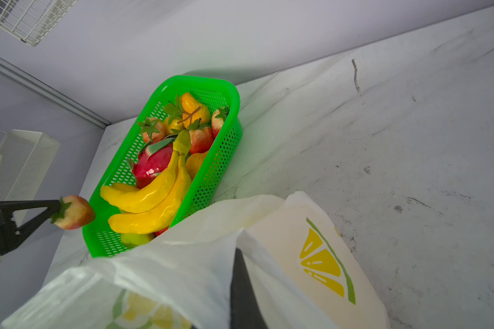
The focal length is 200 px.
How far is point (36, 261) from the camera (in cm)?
59.1
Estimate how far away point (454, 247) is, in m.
0.21
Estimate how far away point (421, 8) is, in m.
0.32
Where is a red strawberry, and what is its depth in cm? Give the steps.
Pixel: (76, 212)
Opposite edges: (61, 207), (90, 222)
Span in the image = √((90 − 61)² + (222 − 207)²) = 33 px
Physical span ≈ 5.7 cm
Depth = focal length × physical span ÷ span in the image = 200 × 5.7 ÷ 33 = 34.5 cm
